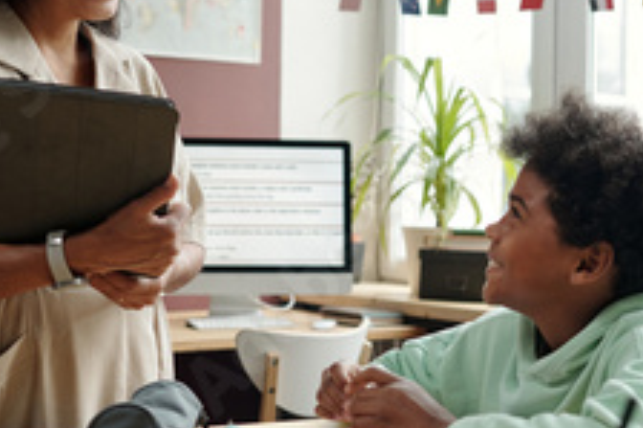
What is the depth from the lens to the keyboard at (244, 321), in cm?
374.1
